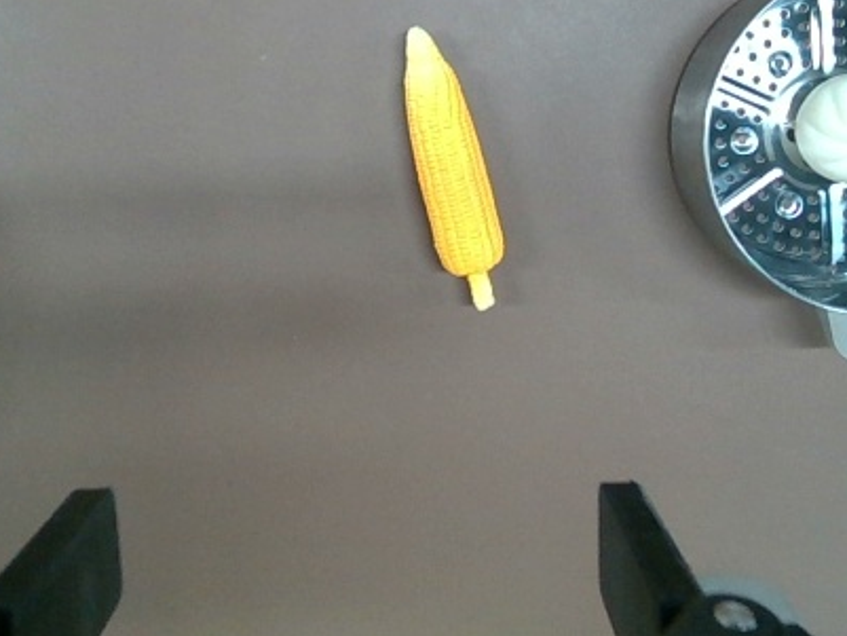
Along the camera's viewing axis, the corn at pixel (448, 163) is 57.6 cm out.
A ruler laid along the corn at pixel (448, 163) would read about 20.9 cm.
The corn at pixel (448, 163) has a width of 4.6 cm.
